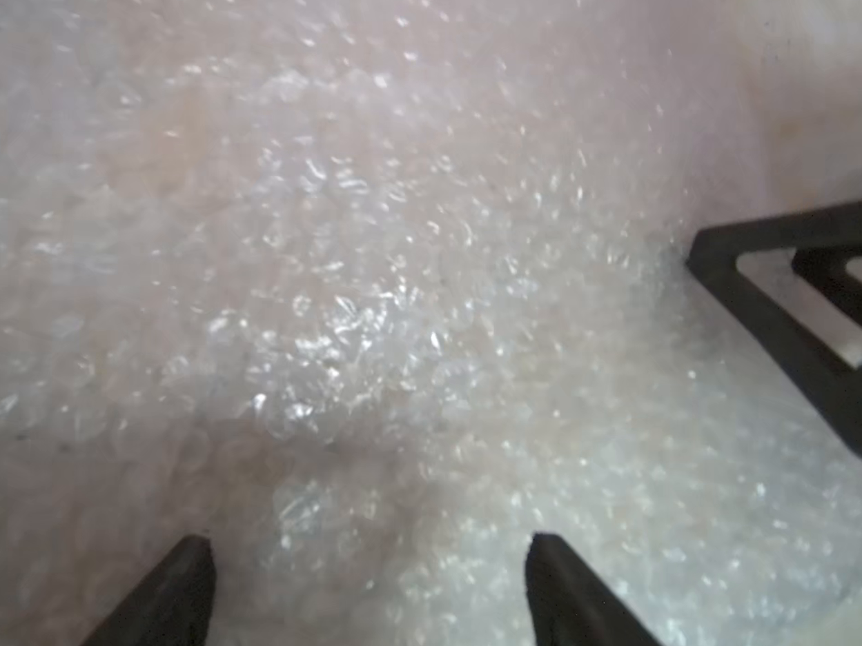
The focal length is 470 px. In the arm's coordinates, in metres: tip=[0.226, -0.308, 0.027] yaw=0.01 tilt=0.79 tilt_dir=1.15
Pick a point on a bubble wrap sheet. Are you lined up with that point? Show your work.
Bubble wrap sheet: pixel (206, 203)
Spot straight below the gripper: (341, 542)
Gap right in the picture ≈ -0.036 m
Gap up in the picture ≈ 0.072 m
Picture right, in the arm's axes = (cos(yaw), sin(yaw)) = (cos(0.01), sin(0.01)) = (1.000, 0.010)
Picture up, in the arm's axes = (-sin(yaw), cos(yaw)) = (-0.010, 1.000)
Move = gap right × picture right + gap up × picture up = -0.036 × (1.000, 0.010) + 0.072 × (-0.010, 1.000) = (-0.037, 0.072) m
New position = tip + move = (0.226, -0.308) + (-0.037, 0.072) = (0.189, -0.236) m
Length of the move = √((-0.037)² + 0.072²) = 0.081 m
Lined up (within 0.02 m)? 0.081 ≥ 0.02, so no
